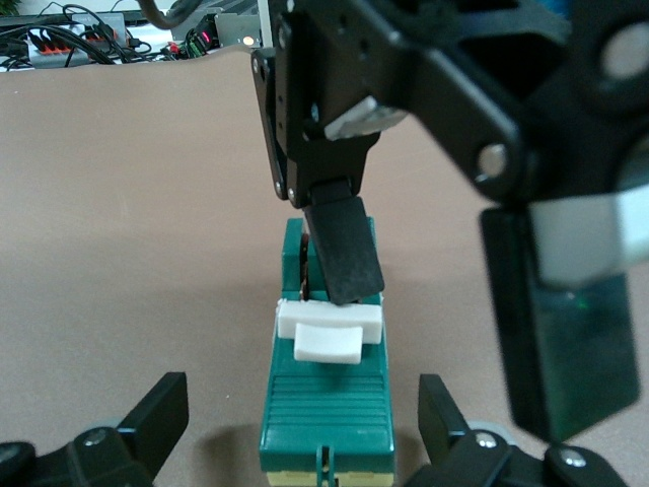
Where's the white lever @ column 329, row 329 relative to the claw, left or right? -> right
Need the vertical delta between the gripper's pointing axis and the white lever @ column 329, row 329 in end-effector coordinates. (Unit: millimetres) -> up by 35
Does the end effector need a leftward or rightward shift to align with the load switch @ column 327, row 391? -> right
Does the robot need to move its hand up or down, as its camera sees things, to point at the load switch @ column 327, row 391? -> up
